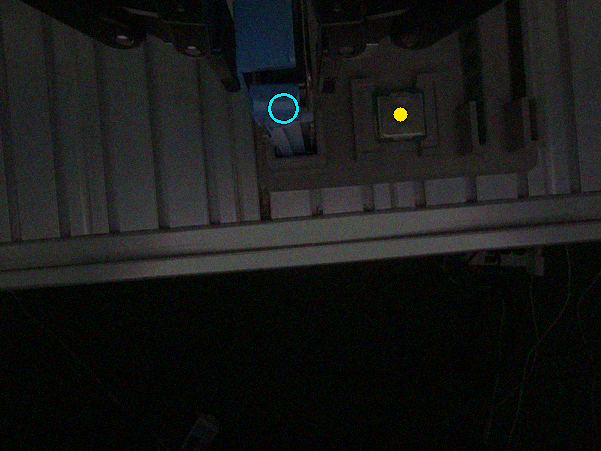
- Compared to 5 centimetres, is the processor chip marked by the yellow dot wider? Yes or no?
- No
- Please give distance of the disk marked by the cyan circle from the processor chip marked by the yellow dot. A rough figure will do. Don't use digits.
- Fifteen centimetres
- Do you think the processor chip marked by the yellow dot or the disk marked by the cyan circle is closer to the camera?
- The disk
